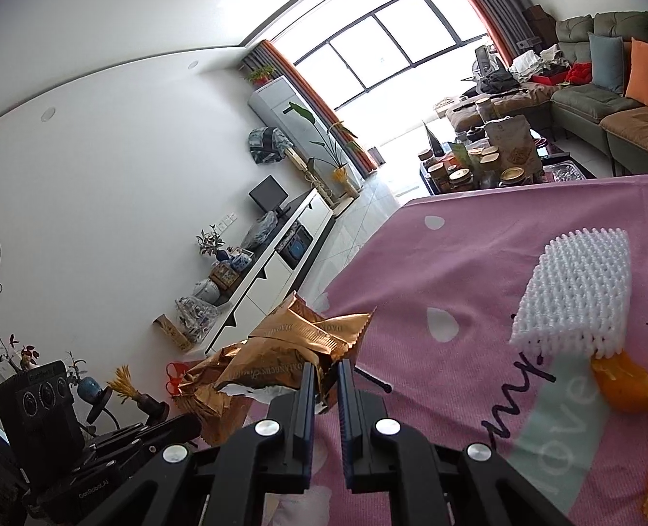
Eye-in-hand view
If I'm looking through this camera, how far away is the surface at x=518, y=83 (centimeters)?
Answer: The surface at x=518, y=83 sits 178.7 cm from the camera.
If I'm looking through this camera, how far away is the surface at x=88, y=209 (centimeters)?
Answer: The surface at x=88, y=209 sits 154.7 cm from the camera.
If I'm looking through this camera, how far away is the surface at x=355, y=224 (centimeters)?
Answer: The surface at x=355, y=224 sits 267.7 cm from the camera.
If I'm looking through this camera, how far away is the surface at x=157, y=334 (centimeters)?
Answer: The surface at x=157, y=334 sits 166.9 cm from the camera.
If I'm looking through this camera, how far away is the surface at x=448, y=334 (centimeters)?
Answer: The surface at x=448, y=334 sits 20.0 cm from the camera.
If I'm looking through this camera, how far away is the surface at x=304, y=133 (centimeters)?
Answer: The surface at x=304, y=133 sits 318.1 cm from the camera.
